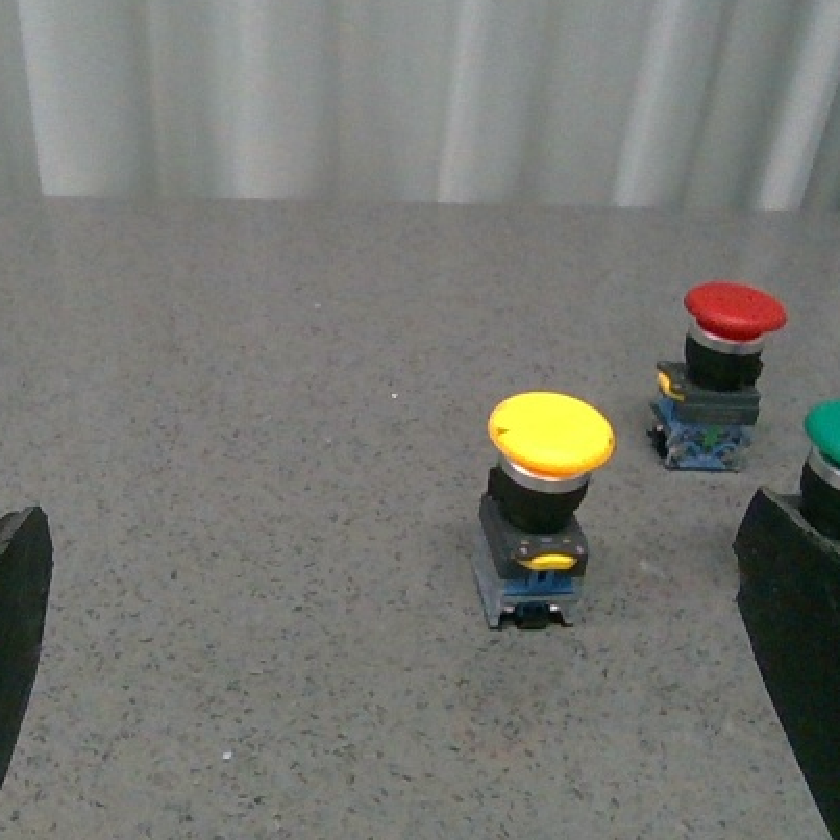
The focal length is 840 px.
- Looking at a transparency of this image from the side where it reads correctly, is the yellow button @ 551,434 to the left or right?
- Right.
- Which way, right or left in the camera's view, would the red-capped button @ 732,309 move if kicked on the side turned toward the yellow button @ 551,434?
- Right.
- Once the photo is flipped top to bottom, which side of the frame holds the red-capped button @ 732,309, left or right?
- Right.
